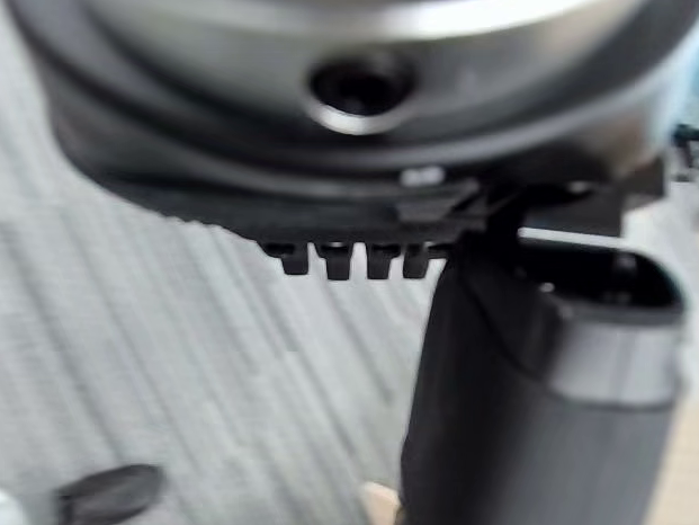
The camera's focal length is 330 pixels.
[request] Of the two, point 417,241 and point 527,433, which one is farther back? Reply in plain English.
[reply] Probably point 417,241.
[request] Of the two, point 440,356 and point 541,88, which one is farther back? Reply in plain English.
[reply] Probably point 440,356.
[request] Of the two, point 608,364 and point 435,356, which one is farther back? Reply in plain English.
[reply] Probably point 435,356.
